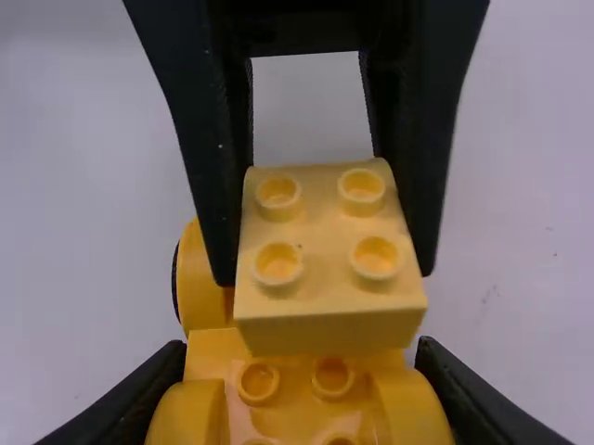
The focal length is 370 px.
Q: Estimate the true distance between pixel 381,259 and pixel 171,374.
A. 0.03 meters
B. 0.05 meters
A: B.
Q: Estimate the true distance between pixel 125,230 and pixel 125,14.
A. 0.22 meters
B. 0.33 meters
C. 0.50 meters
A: A.
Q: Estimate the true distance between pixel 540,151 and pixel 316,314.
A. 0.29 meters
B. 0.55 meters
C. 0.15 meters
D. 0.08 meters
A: C.
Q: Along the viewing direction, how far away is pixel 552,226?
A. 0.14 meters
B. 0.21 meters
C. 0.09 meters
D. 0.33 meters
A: A.
